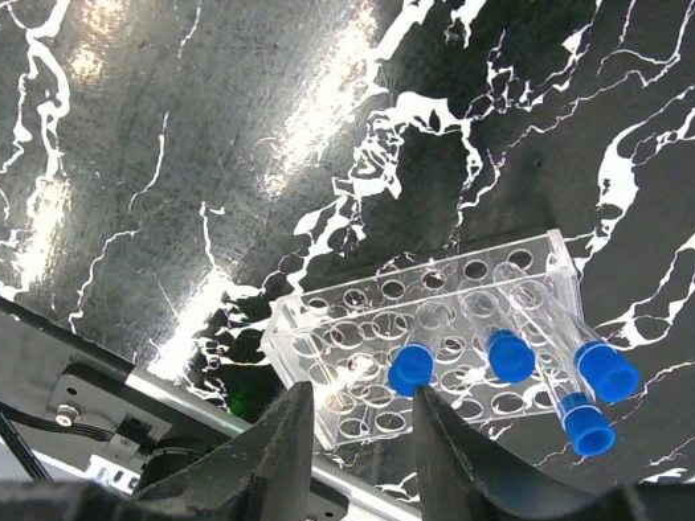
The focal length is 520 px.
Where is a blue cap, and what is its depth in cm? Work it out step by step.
Position in the image: (610, 376)
Edges: (581, 347), (629, 395)
Size in pixels = √((629 − 581)² + (395 − 347)²) = 68 px
Actual size ≈ 1.9 cm
Distance from the camera = focal length × actual size ÷ size in pixels = 520 × 1.9 ÷ 68 = 14.5 cm
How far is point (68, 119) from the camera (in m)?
0.212
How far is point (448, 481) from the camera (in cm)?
8.3
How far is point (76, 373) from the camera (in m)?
0.298
